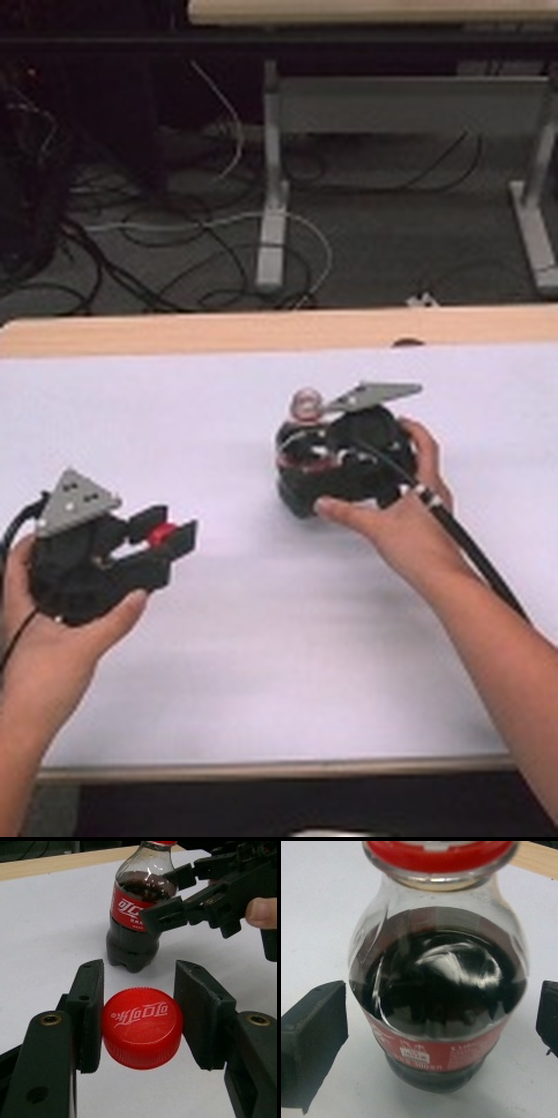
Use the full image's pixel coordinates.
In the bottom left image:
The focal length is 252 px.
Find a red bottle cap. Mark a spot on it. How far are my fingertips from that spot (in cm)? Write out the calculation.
Where the fingertips would meet: pixel (144, 983), depth ≈ 11.2 cm
Red bottle cap: pixel (142, 1027), depth ≈ 8.4 cm
Ahead = object depth - fingertip depth = 8.4 - 11.2 = -2.8 cm
Right of the fingertips ≈ -0.3 cm
Down from the fingertips ≈ 1.4 cm
Total distance = √(ahead² + right² + down²) = √((-2.8)² + (-0.3)² + 1.4²) = 3.1 cm
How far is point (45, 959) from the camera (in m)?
0.288
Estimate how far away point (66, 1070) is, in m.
0.053
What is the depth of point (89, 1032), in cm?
7.6
